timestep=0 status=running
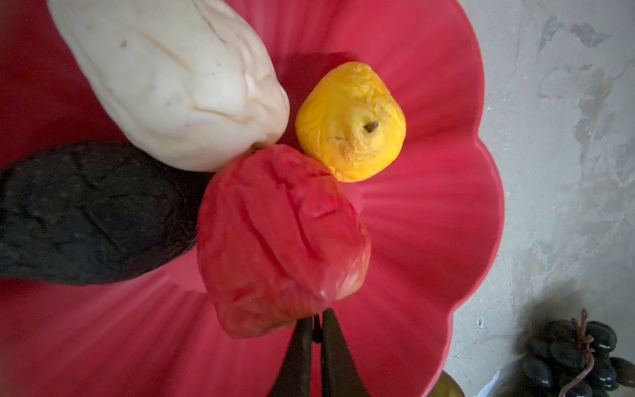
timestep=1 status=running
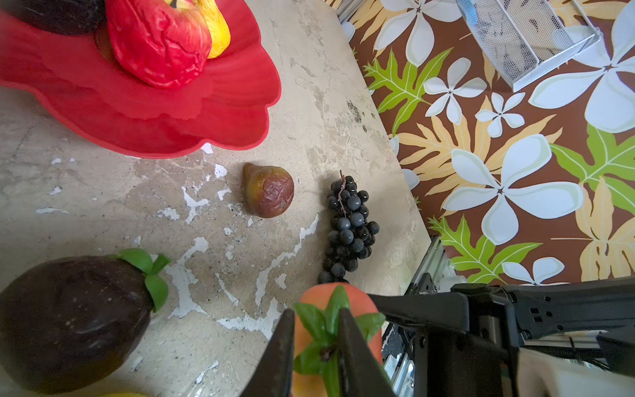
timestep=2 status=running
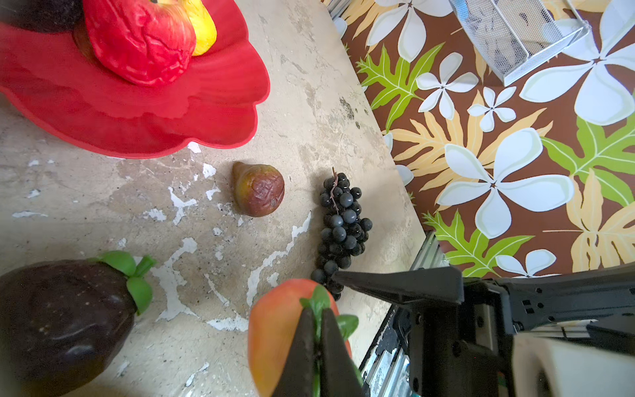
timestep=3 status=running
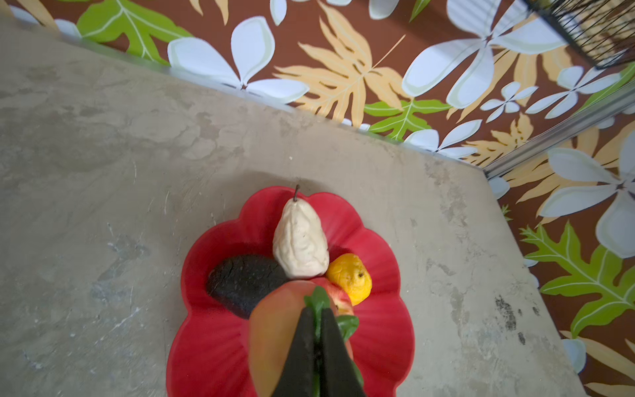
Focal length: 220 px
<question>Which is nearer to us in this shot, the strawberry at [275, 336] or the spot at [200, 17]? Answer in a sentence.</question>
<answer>Of the strawberry at [275, 336] and the spot at [200, 17], the lower depth value goes to the strawberry at [275, 336].</answer>
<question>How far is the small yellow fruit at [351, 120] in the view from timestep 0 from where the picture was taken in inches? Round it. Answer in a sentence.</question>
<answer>The estimated depth of the small yellow fruit at [351, 120] in the view from timestep 0 from the camera is 4 inches.</answer>
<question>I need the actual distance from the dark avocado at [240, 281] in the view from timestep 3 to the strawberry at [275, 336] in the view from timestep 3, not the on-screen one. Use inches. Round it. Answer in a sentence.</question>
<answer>The real-world distance between the dark avocado at [240, 281] in the view from timestep 3 and the strawberry at [275, 336] in the view from timestep 3 is approximately 5 inches.</answer>
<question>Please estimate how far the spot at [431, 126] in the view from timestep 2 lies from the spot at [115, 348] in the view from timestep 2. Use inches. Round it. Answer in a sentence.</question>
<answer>The real-world distance between the spot at [431, 126] in the view from timestep 2 and the spot at [115, 348] in the view from timestep 2 is approximately 28 inches.</answer>
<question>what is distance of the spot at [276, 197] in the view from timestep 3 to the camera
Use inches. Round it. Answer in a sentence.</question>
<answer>The camera sees the spot at [276, 197] in the view from timestep 3 at a depth of 10 inches.</answer>
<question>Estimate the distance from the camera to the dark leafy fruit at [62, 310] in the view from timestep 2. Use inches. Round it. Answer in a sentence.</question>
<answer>From where the picture was taken, the dark leafy fruit at [62, 310] in the view from timestep 2 is about 4 inches away.</answer>
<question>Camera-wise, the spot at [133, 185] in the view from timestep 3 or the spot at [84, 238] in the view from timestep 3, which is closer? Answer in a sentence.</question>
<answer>Comparing the spot at [133, 185] in the view from timestep 3 and the spot at [84, 238] in the view from timestep 3, the smaller distance from the camera belongs to the spot at [84, 238] in the view from timestep 3.</answer>
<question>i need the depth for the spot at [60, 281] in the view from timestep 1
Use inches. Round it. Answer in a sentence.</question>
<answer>The picture puts the spot at [60, 281] in the view from timestep 1 at a depth of 4 inches.</answer>
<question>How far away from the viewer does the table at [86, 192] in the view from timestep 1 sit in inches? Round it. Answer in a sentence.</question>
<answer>The distance between the lens and the table at [86, 192] in the view from timestep 1 is 6 inches.</answer>
